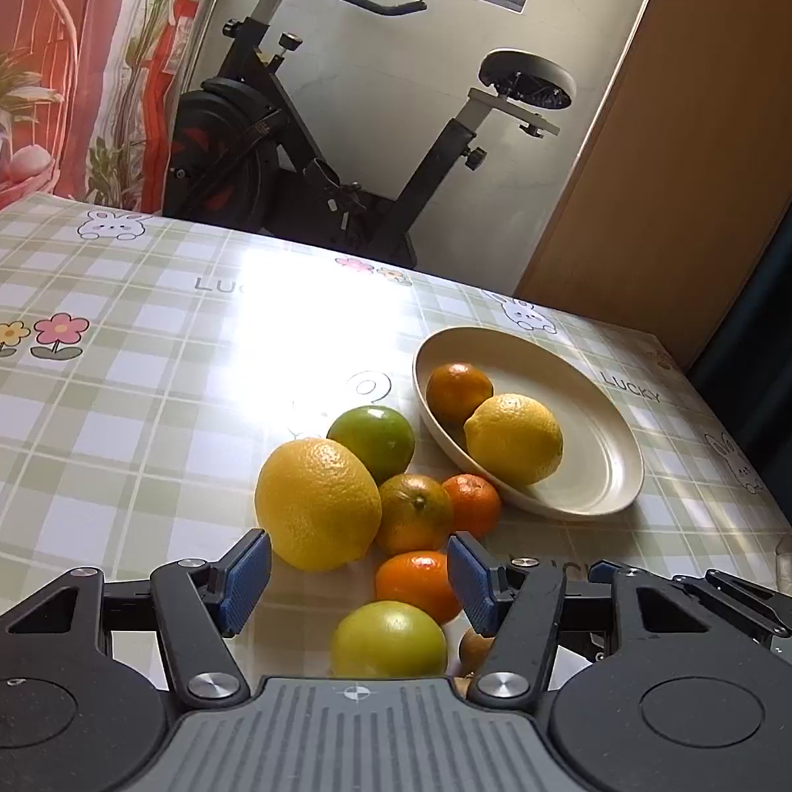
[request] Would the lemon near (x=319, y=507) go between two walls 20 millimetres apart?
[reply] No.
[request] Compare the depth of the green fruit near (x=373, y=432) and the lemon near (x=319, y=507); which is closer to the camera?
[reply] When the green fruit near (x=373, y=432) and the lemon near (x=319, y=507) are compared by distance to the camera, the closer is the lemon.
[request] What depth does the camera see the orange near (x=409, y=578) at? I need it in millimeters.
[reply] The orange near (x=409, y=578) lies at roughly 202 millimetres from the camera.
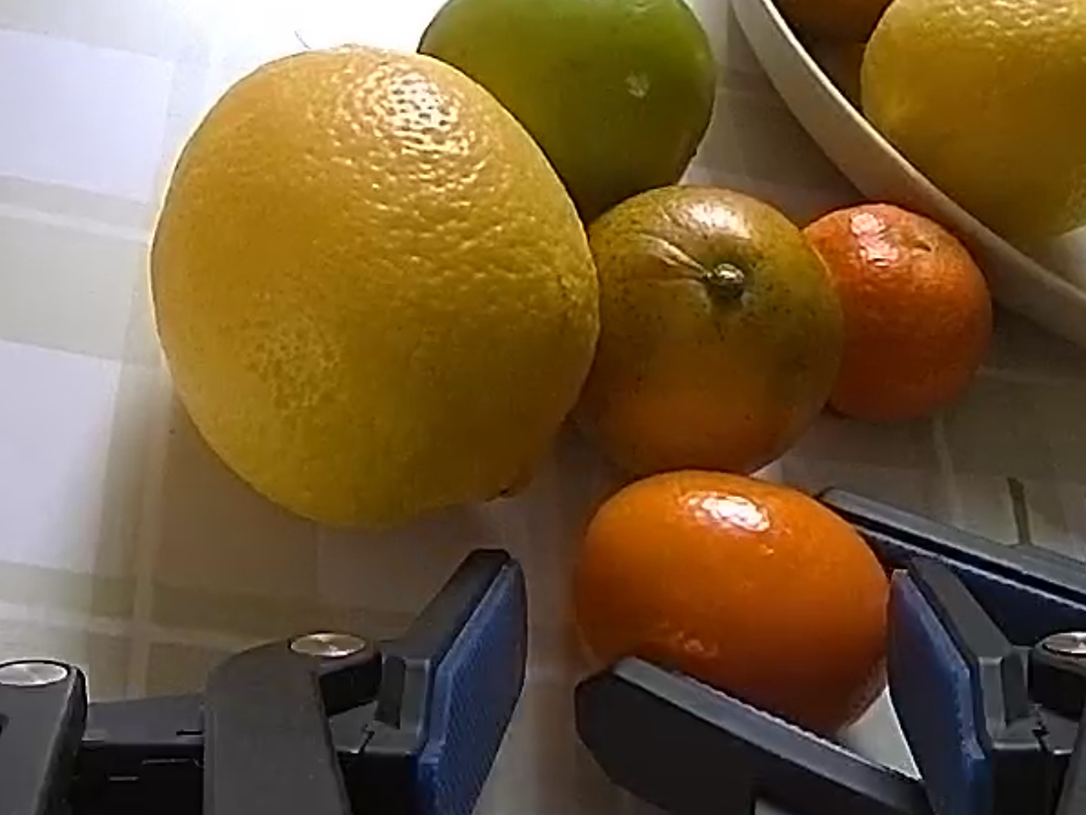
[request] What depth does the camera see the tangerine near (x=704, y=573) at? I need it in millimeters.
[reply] The tangerine near (x=704, y=573) lies at roughly 147 millimetres from the camera.
